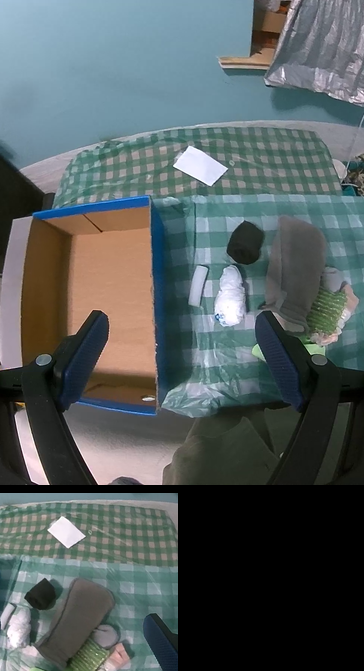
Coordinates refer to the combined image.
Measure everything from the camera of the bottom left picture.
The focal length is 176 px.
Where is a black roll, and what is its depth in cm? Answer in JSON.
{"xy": [41, 597], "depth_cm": 37.9}
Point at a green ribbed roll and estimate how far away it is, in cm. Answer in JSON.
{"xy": [91, 656], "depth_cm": 29.7}
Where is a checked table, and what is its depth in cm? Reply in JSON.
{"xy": [160, 597], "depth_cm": 38.0}
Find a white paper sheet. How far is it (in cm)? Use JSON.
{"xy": [67, 531], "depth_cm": 89.6}
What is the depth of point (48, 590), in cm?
39.1
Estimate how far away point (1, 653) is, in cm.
36.2
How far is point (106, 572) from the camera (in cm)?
43.0
